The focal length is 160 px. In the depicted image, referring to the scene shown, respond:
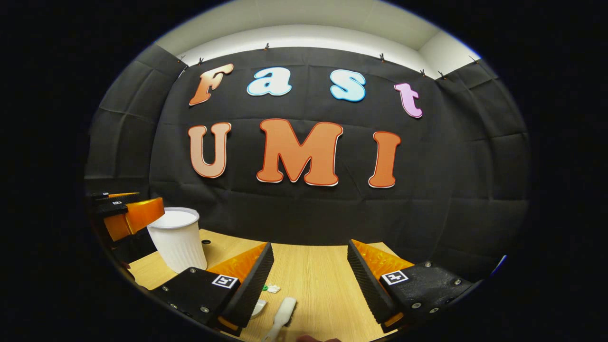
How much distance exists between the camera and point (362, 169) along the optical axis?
615 mm

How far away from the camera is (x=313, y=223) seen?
0.653m

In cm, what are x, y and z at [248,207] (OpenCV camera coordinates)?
(-26.0, 17.0, 65.3)

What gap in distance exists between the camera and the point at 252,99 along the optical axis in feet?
1.934

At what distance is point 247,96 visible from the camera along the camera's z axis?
0.588 metres

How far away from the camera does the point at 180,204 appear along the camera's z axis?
0.632m

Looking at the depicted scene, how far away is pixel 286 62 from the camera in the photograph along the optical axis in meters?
0.567

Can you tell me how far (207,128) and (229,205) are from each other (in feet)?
1.455

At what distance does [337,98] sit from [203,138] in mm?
677

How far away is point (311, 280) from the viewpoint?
1.418ft

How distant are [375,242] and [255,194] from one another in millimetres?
665

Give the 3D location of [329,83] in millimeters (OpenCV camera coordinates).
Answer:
(112, -475, 574)

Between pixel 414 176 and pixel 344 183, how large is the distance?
38.2cm

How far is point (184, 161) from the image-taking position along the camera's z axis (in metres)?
0.630

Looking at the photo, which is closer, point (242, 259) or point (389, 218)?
point (242, 259)
